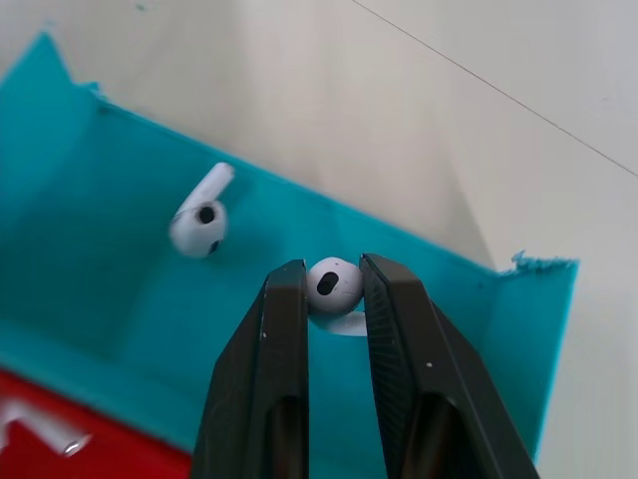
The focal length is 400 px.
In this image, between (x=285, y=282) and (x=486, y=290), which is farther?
(x=486, y=290)

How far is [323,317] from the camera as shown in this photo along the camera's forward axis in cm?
9.5

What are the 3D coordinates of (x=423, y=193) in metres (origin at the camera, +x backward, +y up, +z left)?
(-0.207, 0.025, -0.058)

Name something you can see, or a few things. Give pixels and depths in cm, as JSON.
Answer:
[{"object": "earbuds", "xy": [333, 283], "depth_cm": 9.4}]

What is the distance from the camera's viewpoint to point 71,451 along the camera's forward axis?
0.117m

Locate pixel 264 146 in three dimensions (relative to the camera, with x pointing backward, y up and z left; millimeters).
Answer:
(-197, 47, 25)

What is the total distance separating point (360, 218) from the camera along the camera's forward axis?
0.190m

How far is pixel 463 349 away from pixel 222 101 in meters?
0.179

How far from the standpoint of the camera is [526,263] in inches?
7.18

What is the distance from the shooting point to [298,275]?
0.082 meters

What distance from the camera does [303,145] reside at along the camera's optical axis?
0.665ft

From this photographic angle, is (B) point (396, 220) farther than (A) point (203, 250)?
Yes

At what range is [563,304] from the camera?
14.9cm

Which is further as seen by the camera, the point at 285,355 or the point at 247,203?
the point at 247,203

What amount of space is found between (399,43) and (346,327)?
20.7 cm

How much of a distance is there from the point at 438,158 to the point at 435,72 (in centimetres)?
6.1

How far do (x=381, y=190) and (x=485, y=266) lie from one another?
0.213 feet

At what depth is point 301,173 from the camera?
0.642ft
